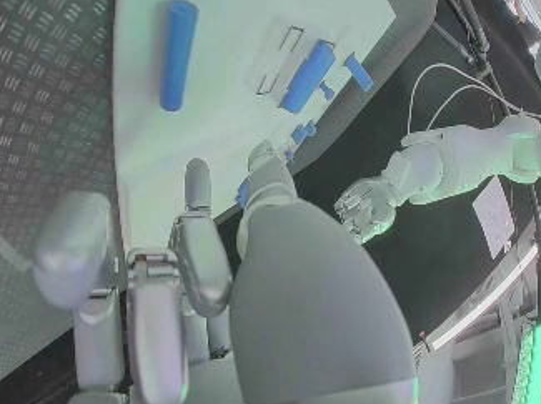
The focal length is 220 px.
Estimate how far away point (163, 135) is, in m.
0.156
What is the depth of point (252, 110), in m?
0.216
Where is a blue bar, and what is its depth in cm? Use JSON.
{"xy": [182, 17], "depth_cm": 8.1}
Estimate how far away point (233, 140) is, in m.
0.240
